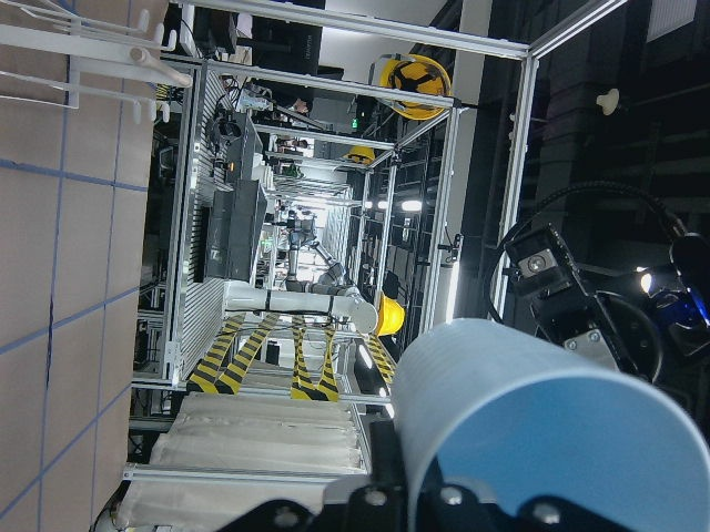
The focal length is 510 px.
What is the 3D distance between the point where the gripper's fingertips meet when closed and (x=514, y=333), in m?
0.05

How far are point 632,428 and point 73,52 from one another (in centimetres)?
64.4

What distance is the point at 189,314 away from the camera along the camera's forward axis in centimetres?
197.3

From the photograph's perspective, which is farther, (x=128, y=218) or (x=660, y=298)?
(x=128, y=218)

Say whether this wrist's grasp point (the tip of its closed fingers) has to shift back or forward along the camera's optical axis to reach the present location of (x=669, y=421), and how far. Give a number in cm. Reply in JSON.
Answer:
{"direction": "back", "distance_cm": 2.6}

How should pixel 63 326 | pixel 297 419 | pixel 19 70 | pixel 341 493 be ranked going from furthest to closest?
pixel 297 419 > pixel 63 326 > pixel 19 70 > pixel 341 493

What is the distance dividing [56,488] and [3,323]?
0.39 metres

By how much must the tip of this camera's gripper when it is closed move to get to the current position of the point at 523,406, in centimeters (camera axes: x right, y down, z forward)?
(4.6, -0.8, 2.2)

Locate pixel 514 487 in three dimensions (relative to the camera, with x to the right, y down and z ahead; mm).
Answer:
(56, 79, 185)

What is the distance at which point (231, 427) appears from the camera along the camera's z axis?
2.56 m

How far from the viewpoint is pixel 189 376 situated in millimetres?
2060

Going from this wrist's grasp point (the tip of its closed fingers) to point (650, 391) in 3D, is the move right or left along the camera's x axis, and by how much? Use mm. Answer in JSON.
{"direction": "right", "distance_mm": 63}

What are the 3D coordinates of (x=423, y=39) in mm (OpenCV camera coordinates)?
(179, -629, 1413)

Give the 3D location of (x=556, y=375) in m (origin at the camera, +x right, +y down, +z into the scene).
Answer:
(0.046, 0.025, 0.120)

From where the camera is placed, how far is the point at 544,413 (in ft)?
0.58

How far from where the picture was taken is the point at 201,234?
79.71 inches

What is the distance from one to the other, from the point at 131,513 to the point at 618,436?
83.86 inches

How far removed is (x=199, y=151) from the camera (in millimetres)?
1824

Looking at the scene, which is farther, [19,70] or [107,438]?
[107,438]

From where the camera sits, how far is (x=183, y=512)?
74.72 inches

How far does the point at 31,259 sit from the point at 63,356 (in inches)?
8.60

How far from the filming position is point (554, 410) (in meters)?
0.17

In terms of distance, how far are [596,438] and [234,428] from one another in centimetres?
259.2

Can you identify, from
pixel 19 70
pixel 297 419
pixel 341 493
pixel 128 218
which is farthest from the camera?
pixel 297 419

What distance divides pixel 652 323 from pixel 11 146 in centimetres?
72.0

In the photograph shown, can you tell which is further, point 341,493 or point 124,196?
point 124,196

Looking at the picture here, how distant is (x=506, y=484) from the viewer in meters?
0.19
